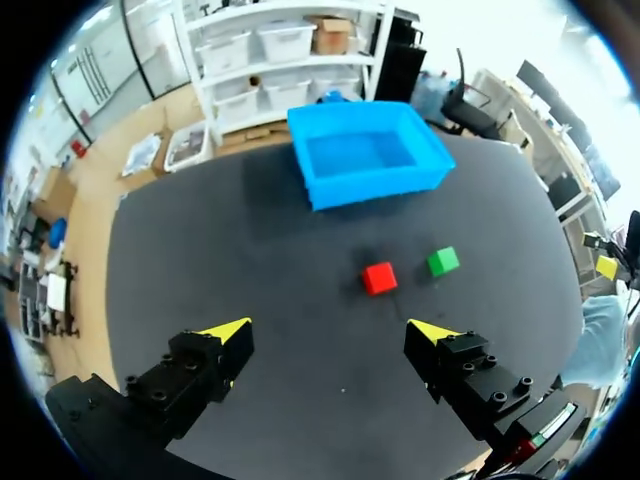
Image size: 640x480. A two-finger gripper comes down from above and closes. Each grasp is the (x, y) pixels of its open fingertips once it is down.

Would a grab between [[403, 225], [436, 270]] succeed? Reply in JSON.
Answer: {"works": false, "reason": "finger_hits_object"}

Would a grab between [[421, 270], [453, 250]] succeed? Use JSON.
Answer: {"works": true}

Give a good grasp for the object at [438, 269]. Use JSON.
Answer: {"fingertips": [[430, 243], [449, 284]]}

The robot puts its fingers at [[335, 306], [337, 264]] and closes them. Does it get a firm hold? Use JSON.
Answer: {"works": false, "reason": "misses"}

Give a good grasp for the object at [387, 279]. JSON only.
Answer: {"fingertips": [[378, 261], [378, 300]]}

